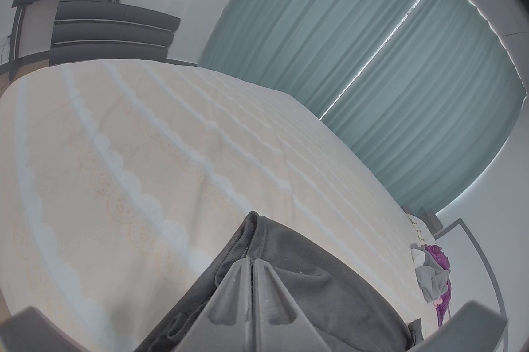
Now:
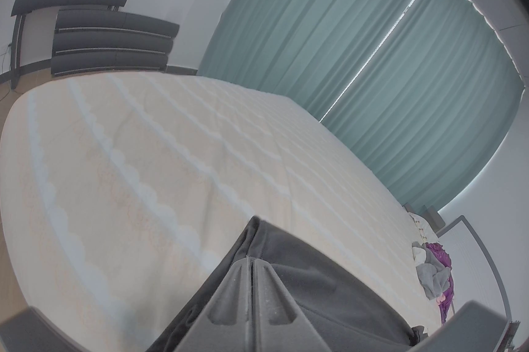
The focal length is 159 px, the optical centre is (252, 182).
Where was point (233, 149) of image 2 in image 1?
[230, 139]
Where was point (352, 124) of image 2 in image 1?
[352, 123]
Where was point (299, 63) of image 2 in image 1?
[301, 59]
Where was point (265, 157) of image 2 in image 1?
[264, 149]
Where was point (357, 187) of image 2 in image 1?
[358, 185]
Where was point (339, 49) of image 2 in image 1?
[341, 48]
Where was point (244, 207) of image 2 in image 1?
[240, 201]
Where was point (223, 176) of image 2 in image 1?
[218, 167]
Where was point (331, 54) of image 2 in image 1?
[334, 52]
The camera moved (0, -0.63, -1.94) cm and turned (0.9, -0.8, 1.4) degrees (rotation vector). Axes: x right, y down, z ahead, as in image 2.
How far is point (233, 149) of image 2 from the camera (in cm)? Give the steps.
Same point in image 1: (230, 139)
Lens distortion: small
Without the rotation = (230, 139) rotated by (-0.9, 0.8, -1.4) degrees = (231, 142)
Disparity in y = 142 − 149 = -7 px, too small to triangulate
Estimated depth ≈ 25.4 cm
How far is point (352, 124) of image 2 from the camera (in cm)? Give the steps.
Same point in image 1: (352, 123)
Lens distortion: too large to triangulate
Estimated depth ≈ 124.1 cm
